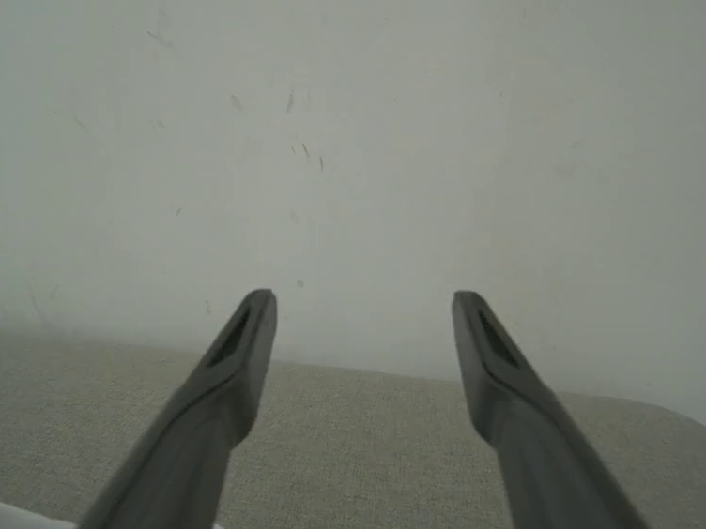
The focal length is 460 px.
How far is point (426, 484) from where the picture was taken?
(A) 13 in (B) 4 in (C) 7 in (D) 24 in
A
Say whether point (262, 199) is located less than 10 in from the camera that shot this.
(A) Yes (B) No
B
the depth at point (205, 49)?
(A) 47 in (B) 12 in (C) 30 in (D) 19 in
D
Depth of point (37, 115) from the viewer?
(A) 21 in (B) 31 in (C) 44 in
A
